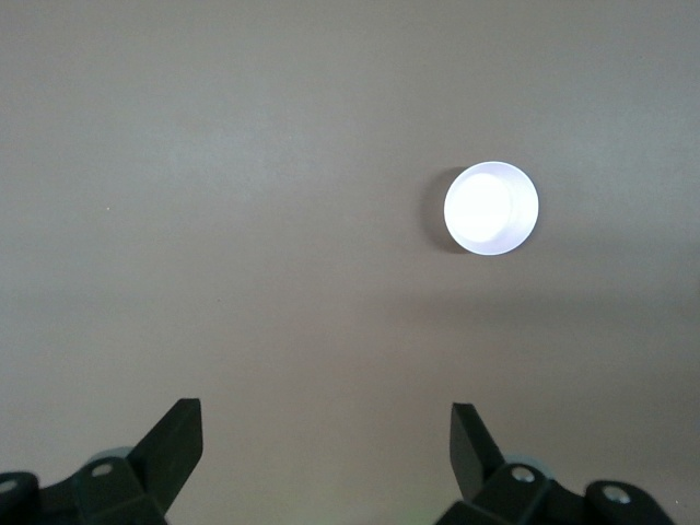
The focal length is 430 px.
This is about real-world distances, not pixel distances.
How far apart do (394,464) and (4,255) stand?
67.1 centimetres

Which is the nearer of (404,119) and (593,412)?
(404,119)

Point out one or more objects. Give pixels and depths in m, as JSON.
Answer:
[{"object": "white bowl", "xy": [491, 208], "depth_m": 0.585}]

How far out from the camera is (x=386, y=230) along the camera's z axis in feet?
1.962

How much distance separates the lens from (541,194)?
57.9 cm

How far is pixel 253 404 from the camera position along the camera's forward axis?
652 mm

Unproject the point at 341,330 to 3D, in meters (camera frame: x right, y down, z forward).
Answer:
(-0.017, 0.094, 0.625)

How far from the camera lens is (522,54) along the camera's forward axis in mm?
550

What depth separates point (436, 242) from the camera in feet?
1.961

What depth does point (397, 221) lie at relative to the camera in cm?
59.6

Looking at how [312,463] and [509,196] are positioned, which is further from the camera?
[312,463]

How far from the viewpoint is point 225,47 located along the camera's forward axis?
56.6 centimetres

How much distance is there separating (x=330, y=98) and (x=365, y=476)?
1.853ft

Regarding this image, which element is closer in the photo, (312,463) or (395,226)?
(395,226)

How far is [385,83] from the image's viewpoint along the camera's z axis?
565 millimetres

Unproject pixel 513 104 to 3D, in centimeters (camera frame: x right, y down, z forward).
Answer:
(21.3, -21.7, 56.2)

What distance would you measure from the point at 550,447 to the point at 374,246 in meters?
0.405

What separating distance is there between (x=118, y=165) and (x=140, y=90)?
0.110m
